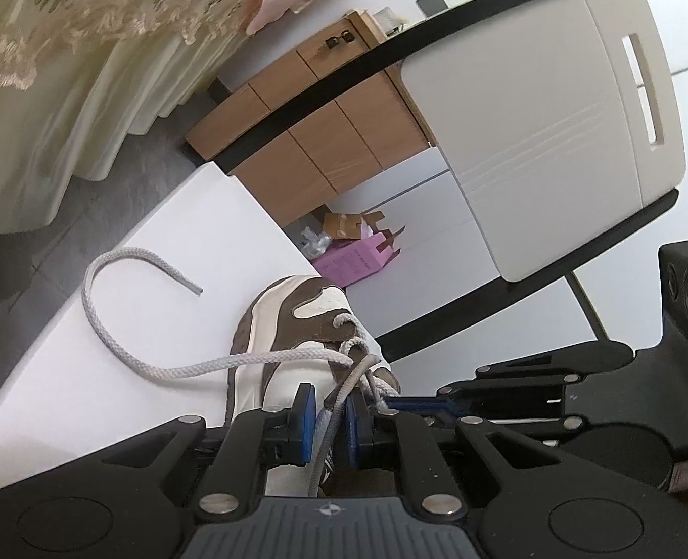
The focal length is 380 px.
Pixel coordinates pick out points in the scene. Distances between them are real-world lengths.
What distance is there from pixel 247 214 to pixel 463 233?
0.944 meters

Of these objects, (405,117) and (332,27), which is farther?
(405,117)

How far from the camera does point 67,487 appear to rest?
4.8cm

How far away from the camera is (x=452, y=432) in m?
0.090

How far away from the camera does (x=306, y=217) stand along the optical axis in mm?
1205

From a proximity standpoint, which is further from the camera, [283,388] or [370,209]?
[370,209]

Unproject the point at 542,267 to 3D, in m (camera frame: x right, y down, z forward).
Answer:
(0.253, -0.018, 0.435)

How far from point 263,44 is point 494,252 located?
3.740 ft

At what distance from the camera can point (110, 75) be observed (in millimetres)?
268

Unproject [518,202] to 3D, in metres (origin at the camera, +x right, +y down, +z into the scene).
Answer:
(0.196, -0.088, 0.386)

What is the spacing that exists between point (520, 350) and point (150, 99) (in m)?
0.906

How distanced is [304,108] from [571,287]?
787 millimetres

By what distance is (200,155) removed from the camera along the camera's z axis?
96.2 centimetres

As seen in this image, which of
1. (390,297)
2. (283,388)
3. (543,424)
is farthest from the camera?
(390,297)

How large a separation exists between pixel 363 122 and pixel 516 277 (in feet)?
2.087

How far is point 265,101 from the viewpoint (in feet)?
2.838

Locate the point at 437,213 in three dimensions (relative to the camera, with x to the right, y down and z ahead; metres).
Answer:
(0.333, -0.239, 1.311)

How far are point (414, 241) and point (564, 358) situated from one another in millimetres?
1129

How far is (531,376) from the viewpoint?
16.2 centimetres

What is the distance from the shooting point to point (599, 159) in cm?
35.4

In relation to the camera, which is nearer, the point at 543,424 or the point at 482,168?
the point at 543,424

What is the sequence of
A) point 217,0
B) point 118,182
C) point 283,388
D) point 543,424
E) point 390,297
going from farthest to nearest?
1. point 390,297
2. point 118,182
3. point 217,0
4. point 283,388
5. point 543,424

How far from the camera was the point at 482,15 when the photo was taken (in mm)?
270
